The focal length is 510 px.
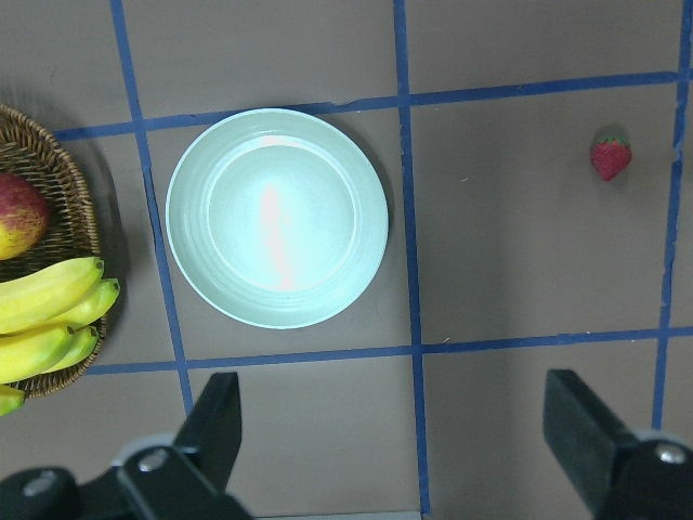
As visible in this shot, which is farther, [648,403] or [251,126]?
[648,403]

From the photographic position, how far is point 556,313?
0.487 meters

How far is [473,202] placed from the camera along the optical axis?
46.2 cm

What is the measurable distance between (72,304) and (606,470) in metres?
0.409

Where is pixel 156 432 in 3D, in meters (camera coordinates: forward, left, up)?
(0.534, 0.210, -0.184)

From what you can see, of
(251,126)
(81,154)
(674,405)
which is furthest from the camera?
(674,405)

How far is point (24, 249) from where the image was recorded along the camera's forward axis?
434 mm

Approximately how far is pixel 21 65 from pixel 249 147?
215 mm

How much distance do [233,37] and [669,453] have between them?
437 mm

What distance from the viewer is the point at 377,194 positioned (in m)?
0.444

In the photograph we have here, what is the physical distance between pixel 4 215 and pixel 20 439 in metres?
0.277

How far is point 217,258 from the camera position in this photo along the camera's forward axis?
0.471m

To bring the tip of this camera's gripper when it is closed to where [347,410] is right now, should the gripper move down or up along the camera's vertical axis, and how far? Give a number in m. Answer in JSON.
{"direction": "down", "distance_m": 0.117}

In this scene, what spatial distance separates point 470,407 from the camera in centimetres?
51.6

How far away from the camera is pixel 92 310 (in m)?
0.425

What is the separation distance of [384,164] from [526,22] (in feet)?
0.544

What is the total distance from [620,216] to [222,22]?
15.43 inches

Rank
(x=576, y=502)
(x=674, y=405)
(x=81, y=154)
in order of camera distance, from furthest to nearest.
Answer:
(x=576, y=502), (x=674, y=405), (x=81, y=154)

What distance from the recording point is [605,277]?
0.477 metres

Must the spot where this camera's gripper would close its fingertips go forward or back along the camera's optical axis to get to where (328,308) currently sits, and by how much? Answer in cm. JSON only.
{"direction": "forward", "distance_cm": 31.3}

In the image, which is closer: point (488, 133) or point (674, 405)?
point (488, 133)

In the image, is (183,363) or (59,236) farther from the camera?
(183,363)

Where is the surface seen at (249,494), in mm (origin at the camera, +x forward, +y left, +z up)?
(550, 115, -257)

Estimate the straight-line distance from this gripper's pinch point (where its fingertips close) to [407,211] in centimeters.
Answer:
32.0

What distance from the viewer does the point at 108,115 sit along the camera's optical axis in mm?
452

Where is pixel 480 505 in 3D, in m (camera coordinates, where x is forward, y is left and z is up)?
(0.546, -0.135, -0.267)

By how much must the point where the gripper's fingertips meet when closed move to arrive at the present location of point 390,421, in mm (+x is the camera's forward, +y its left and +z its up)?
(363, -25, -130)
